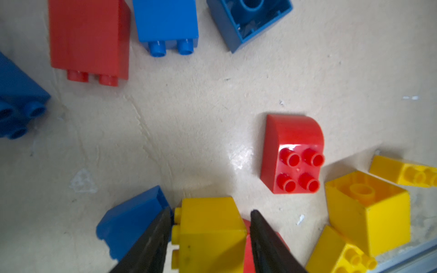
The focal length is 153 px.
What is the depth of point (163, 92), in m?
0.100
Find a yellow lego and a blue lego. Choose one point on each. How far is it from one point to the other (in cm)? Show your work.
Yellow lego: pixel (207, 224), depth ≈ 9.0 cm
Blue lego: pixel (132, 222), depth ≈ 9.6 cm
Gap across the image ≈ 4.7 cm
Depth gap = 9.6 - 9.0 = 0.6 cm
Total distance = sqrt(gap across the image^2 + depth gap^2) = sqrt(4.7^2 + 0.6^2) = 4.7 cm
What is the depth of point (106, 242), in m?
0.096
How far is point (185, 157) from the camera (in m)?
0.109
